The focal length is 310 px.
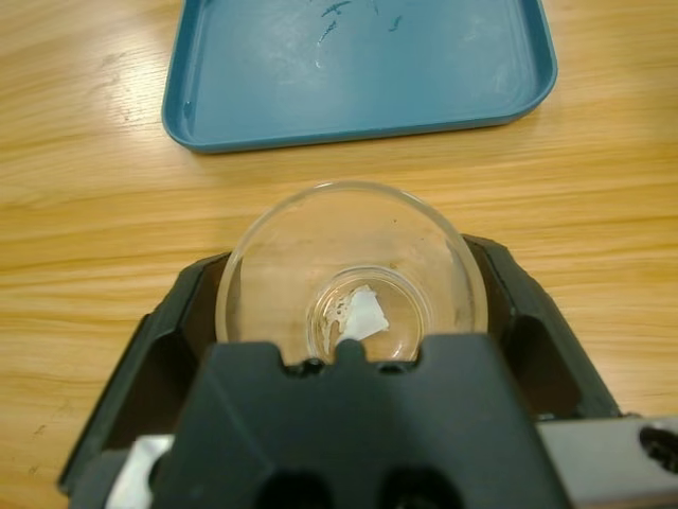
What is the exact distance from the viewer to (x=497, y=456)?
0.04 meters

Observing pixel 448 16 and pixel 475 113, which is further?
pixel 448 16

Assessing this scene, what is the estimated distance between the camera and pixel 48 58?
26.0cm

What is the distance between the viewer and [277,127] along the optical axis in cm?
19.9

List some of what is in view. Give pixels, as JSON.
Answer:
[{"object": "clear glass cup", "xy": [352, 278]}]

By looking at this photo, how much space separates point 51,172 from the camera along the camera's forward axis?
22.6 cm

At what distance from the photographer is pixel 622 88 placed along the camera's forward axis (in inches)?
6.80

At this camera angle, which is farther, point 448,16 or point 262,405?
point 448,16

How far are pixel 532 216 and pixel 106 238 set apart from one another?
256 mm

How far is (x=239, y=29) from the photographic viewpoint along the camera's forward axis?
0.742ft

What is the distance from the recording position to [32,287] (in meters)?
0.20

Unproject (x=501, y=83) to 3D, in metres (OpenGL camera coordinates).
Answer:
(0.090, 0.111, -0.182)

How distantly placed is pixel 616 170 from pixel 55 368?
13.31 inches

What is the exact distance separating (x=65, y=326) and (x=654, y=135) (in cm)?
35.8

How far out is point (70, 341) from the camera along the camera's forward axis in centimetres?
19.0

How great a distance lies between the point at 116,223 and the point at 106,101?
106mm

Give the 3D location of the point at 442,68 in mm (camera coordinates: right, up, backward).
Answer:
(58, 125, -190)
